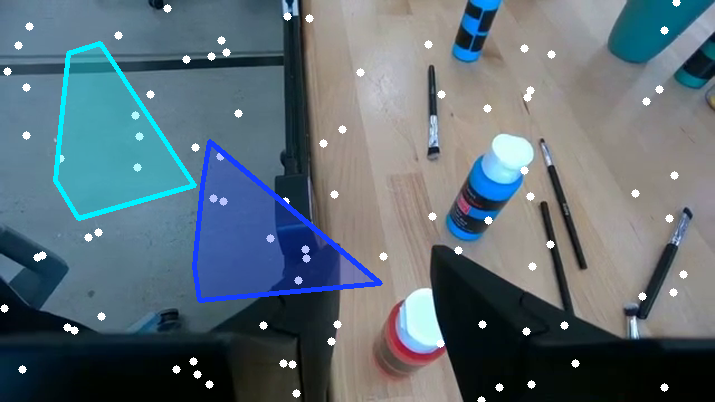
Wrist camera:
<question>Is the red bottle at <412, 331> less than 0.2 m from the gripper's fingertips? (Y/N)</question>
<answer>Y</answer>
